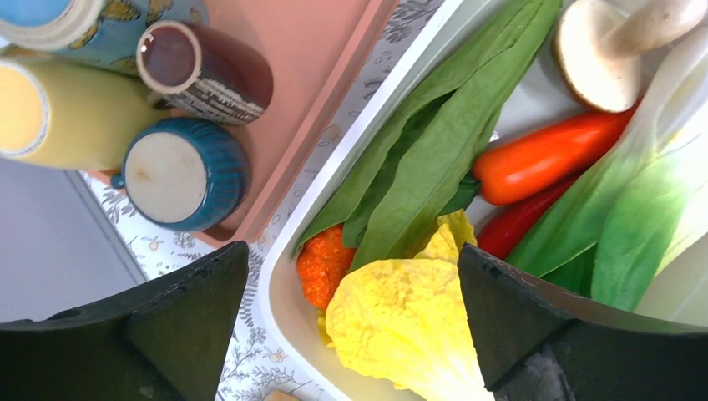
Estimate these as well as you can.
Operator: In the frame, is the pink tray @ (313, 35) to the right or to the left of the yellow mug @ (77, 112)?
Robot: right
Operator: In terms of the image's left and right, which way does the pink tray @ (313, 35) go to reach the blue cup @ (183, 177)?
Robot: left
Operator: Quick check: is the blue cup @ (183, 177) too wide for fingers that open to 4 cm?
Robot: Yes
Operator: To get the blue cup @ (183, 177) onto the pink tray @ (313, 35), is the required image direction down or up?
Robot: up
